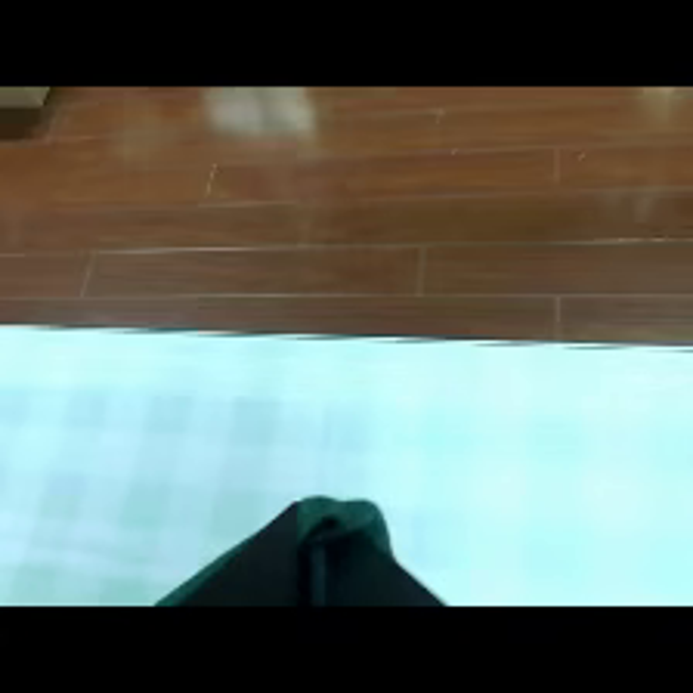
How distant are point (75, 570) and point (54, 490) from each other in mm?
76

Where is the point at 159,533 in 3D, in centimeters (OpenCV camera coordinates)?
(-11.4, 12.0, 57.1)

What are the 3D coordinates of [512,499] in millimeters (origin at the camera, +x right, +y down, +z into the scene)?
(154, 84, 518)

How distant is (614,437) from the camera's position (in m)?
0.521

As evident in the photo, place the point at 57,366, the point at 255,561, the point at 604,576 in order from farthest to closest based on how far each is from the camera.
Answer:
the point at 57,366 > the point at 604,576 > the point at 255,561

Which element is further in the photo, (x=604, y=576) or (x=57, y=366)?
(x=57, y=366)

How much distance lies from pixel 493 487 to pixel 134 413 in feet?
1.021

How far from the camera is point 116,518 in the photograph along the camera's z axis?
1.927ft

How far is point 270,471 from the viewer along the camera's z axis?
57.3cm

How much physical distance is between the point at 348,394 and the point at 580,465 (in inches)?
7.33

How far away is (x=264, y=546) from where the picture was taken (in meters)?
0.160

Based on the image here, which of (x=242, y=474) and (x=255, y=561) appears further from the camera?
(x=242, y=474)

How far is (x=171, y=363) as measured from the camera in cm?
63.9

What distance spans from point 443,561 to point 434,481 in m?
0.061

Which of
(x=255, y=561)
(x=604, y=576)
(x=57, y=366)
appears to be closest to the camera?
(x=255, y=561)

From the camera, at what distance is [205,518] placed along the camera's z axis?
0.568 meters

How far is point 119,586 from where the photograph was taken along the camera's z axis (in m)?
0.561

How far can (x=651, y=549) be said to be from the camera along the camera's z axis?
1.577ft

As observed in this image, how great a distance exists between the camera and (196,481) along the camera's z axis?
1.917 feet

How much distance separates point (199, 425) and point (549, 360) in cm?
29.1

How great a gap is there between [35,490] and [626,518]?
0.472 meters

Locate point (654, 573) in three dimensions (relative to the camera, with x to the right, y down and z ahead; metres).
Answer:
(0.235, 0.126, 0.473)

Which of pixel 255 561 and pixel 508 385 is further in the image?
pixel 508 385
